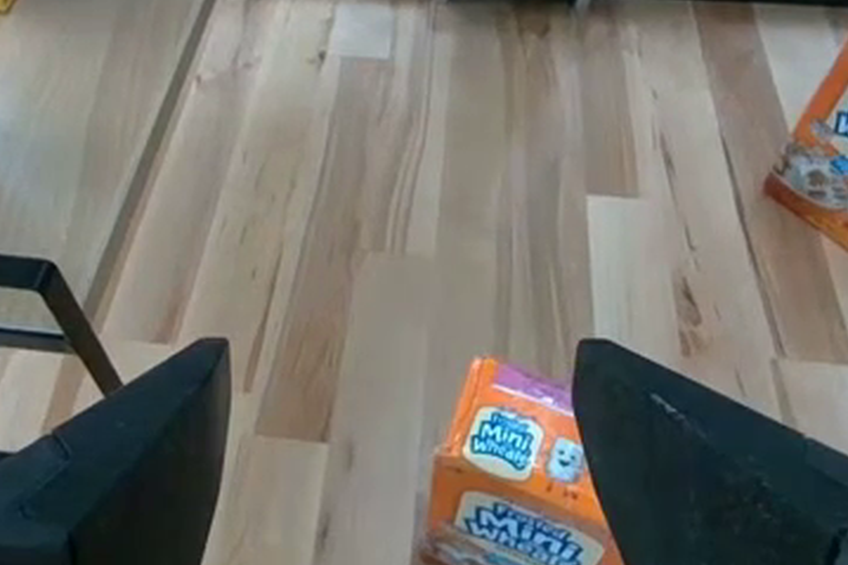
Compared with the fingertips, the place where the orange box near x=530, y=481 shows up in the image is lower.
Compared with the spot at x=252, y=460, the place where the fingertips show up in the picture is higher.
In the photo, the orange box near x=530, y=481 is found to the right of the gripper.
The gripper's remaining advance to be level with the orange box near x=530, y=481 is 0.104 meters.
